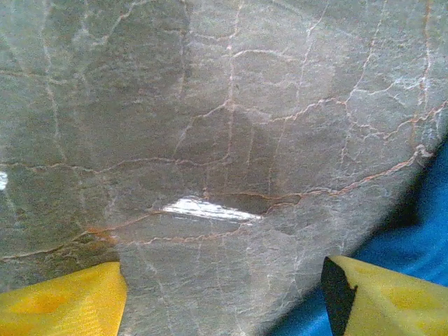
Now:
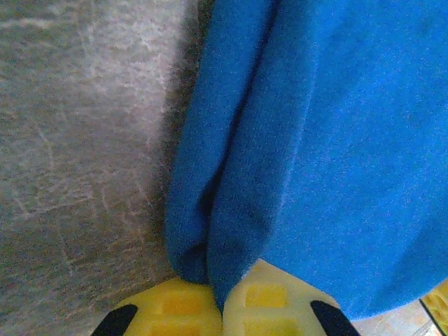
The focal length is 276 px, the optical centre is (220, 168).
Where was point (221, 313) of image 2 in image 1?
on the gripper
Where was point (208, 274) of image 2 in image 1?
on the gripper
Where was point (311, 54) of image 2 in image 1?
out of view
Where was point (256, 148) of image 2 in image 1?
out of view
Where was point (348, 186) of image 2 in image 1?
out of view
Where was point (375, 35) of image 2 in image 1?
out of view
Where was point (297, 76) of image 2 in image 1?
out of view
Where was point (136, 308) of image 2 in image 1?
on the gripper
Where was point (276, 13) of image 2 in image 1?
out of view
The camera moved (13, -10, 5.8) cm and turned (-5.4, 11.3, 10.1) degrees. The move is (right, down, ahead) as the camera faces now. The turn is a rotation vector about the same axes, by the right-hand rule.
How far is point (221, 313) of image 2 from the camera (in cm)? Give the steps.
Match in image 1: it moves with the camera, so can't triangulate
Depth ≈ 6.3 cm
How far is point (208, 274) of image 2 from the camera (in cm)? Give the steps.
Match in image 1: it moves with the camera, so can't triangulate
Depth ≈ 7.4 cm
